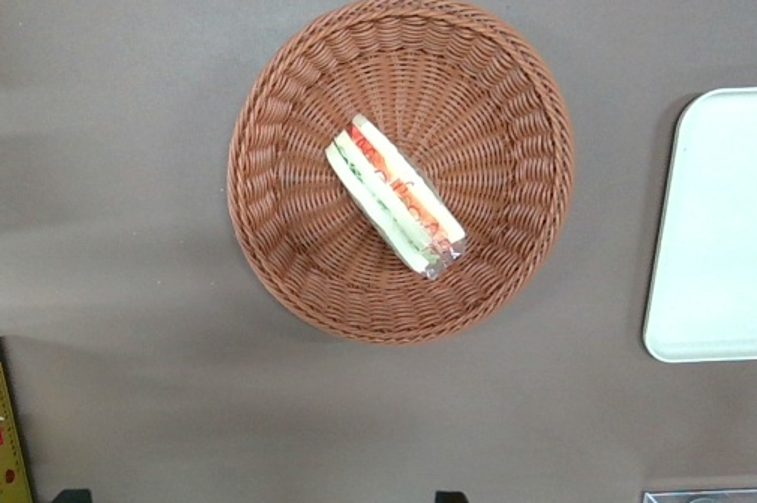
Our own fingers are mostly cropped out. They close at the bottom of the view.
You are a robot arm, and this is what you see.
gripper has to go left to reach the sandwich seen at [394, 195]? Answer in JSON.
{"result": false}

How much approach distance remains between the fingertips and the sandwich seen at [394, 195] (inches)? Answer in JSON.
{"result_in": 12.6}

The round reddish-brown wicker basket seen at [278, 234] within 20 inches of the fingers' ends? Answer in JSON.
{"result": true}

